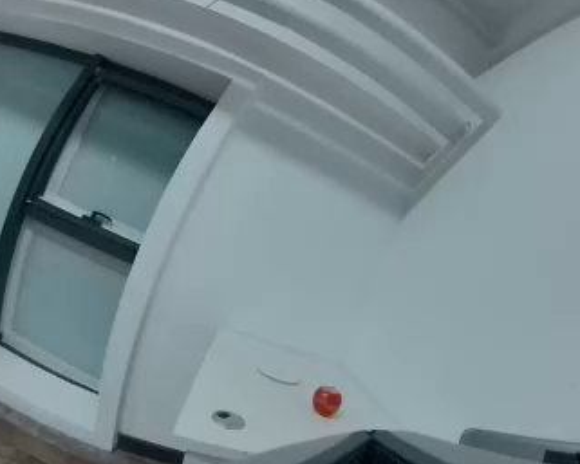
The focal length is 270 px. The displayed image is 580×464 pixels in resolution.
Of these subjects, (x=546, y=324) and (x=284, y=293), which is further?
(x=284, y=293)

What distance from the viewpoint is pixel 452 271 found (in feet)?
2.586

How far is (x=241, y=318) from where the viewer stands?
3.954ft

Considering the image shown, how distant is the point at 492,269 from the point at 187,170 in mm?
1225

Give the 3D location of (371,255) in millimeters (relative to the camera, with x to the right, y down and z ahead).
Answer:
(398, 108, 1317)

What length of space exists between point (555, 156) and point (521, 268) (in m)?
0.385

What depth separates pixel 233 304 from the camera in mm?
1213

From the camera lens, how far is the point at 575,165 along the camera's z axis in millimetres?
488

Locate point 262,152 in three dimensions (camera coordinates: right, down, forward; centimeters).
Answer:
(-13.0, -36.6, 132.5)

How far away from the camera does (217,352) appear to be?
853 mm

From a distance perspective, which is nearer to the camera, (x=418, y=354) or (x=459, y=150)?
(x=418, y=354)

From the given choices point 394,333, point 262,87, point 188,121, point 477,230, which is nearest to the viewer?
point 477,230

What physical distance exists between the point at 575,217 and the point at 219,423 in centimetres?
91.4

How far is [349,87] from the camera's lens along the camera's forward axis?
132.0 cm

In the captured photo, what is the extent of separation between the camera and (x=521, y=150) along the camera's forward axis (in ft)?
2.401

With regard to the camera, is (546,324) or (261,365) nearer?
(546,324)

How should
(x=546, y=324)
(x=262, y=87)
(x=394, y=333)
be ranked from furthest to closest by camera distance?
(x=262, y=87) → (x=394, y=333) → (x=546, y=324)

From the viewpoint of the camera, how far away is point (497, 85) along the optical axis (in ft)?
3.629

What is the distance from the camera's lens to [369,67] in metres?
1.135

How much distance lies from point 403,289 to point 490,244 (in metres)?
0.429

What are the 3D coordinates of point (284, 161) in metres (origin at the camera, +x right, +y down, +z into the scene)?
(-0.030, -0.328, 1.330)

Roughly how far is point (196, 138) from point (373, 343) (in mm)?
1183

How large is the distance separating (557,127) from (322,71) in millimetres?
1050
